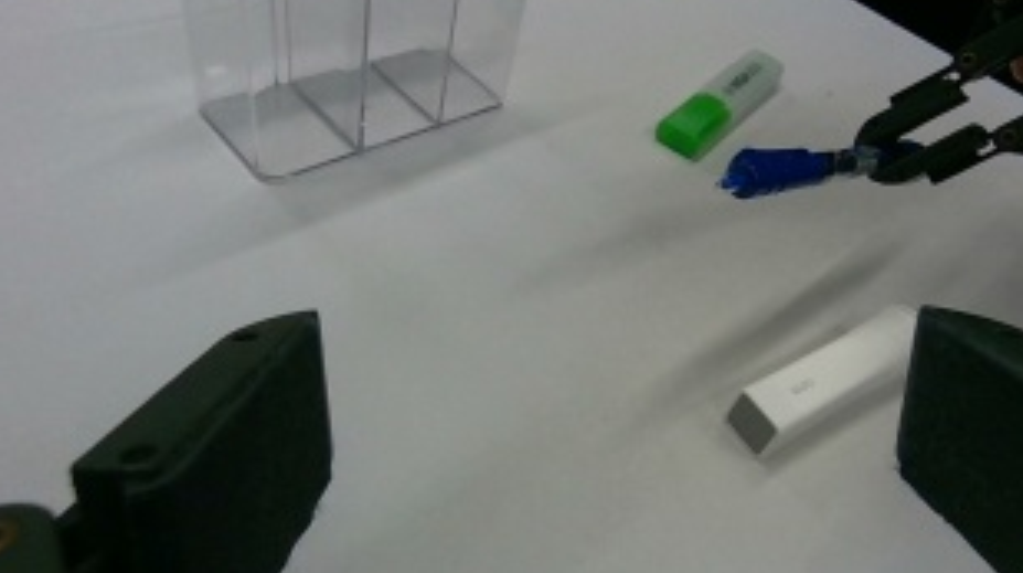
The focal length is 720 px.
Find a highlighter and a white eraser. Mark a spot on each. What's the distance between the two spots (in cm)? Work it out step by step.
Highlighter: pixel (693, 127), depth ≈ 35.6 cm
White eraser: pixel (859, 362), depth ≈ 25.8 cm
Offset across the image ≈ 11.5 cm
Depth offset = 35.6 - 25.8 = 9.8 cm
Straight-line distance = √(offset across the image² + depth offset²) = √(11.5² + 9.8²) = 15.1 cm
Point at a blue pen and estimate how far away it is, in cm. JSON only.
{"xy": [766, 170], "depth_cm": 23.1}
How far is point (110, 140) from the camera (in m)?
0.276
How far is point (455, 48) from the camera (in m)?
0.299
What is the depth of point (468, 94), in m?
0.326
